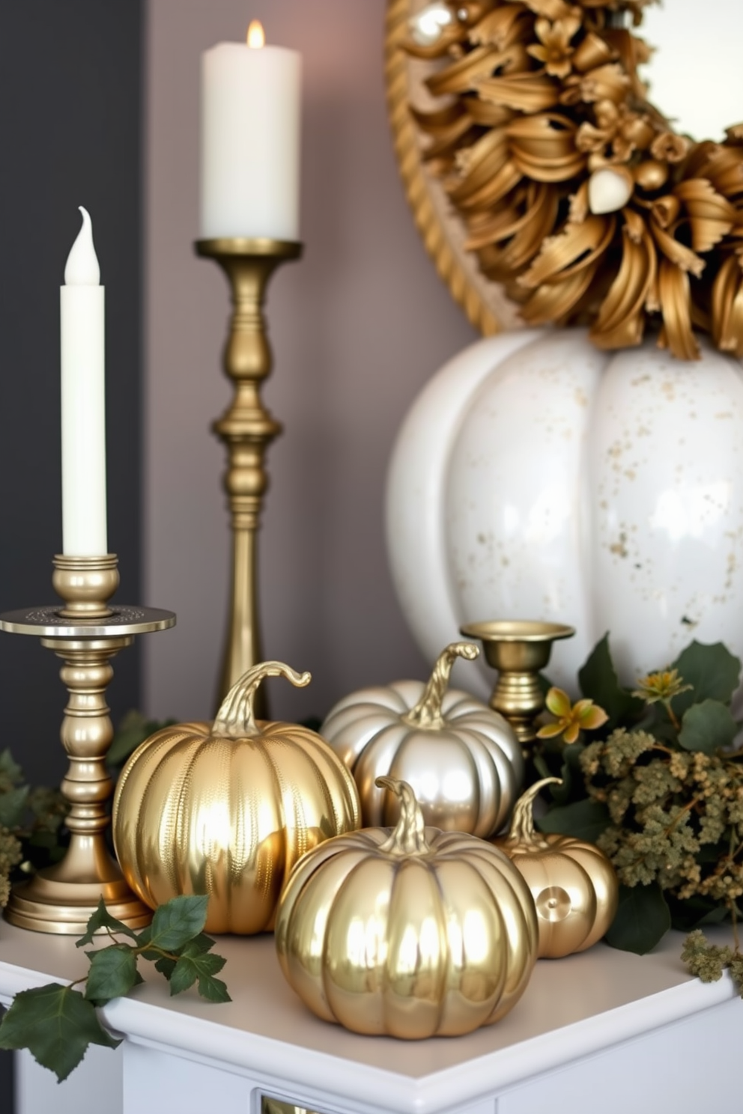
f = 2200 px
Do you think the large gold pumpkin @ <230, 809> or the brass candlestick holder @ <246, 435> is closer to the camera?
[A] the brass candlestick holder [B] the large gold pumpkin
B

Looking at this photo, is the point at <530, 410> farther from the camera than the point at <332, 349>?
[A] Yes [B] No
B

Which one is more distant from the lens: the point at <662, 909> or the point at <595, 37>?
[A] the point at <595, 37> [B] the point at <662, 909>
A

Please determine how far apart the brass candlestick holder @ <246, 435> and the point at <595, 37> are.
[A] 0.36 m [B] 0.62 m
A

